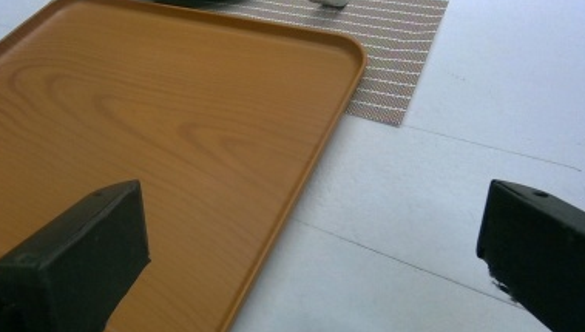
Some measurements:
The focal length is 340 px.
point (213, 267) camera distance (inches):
7.5
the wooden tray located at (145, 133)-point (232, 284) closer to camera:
point (232, 284)
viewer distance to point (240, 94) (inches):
10.4
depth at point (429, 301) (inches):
6.7
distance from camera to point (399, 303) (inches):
6.7
